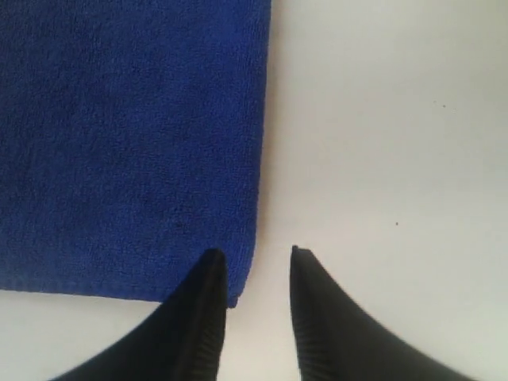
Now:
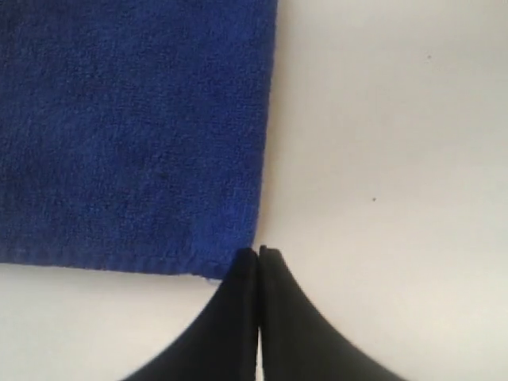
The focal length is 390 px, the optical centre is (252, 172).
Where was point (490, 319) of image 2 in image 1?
[503, 335]
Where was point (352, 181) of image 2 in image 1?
[376, 207]
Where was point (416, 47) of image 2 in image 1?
[434, 96]
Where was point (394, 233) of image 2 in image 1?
[414, 253]
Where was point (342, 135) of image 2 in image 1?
[369, 168]
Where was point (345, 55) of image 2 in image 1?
[372, 103]
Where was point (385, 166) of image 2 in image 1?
[406, 195]
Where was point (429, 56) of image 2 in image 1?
[445, 104]
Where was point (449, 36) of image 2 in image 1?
[464, 87]
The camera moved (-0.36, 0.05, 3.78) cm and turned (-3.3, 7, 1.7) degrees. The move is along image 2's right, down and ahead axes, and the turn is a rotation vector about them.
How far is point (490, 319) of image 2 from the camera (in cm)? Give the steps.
In image 1: (503, 335)
Lens distortion: small
Without the rotation = (503, 335) rotated by (3.3, -7, -1.7) degrees = (440, 293)
Parallax in x = 440 - 490 = -50 px
Pixels from centre = 440 - 252 = 188 px
Depth = (focal length * move right - pixels from centre * move ahead) / parallax = (390 * (-0.36) - 188 * 3.78) / (-50) = (-140.4 - 710.64) / (-50) = -851.04 / (-50) = 17.0 cm
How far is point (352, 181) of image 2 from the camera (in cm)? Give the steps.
In image 1: (376, 207)
Lens distortion: small
Without the rotation = (376, 207) rotated by (3.3, -7, -1.7) degrees = (326, 181)
Parallax in x = 326 - 352 = -26 px
Pixels from centre = 326 - 252 = 74 px
Depth = (focal length * move right - pixels from centre * move ahead) / parallax = (390 * (-0.36) - 74 * 3.78) / (-26) = (-140.4 - 279.72) / (-26) = -420.12 / (-26) = 16.2 cm
